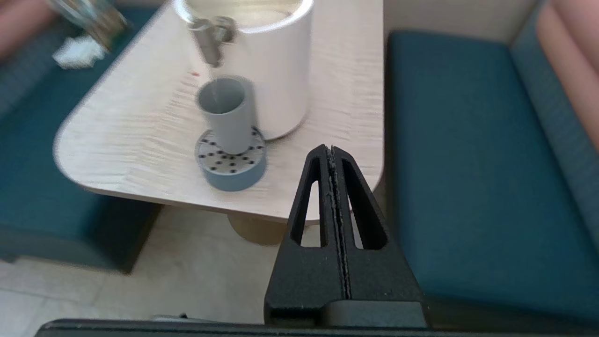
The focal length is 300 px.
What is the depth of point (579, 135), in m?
0.908
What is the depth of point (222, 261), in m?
1.202
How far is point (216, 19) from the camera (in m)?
0.377
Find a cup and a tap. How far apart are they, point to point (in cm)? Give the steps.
Cup: at (225, 99), depth ≈ 48.4 cm
Tap: at (211, 33), depth ≈ 37.3 cm
Offset across the image ≈ 5.9 cm
Depth offset = 48.4 - 37.3 = 11.1 cm
Total distance = sqrt(offset across the image^2 + depth offset^2) = sqrt(5.9^2 + 11.1^2) = 12.6 cm
